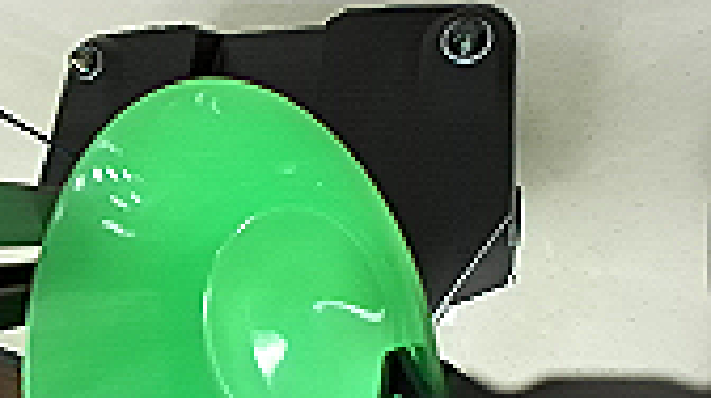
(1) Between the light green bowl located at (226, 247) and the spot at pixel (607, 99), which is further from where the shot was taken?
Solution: spot at pixel (607, 99)
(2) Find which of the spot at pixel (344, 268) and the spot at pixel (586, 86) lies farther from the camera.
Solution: spot at pixel (586, 86)
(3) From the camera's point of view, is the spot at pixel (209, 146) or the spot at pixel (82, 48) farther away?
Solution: spot at pixel (82, 48)
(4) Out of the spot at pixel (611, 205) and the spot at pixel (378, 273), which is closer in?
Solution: spot at pixel (378, 273)
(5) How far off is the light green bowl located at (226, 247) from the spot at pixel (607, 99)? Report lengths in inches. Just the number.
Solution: 27.1
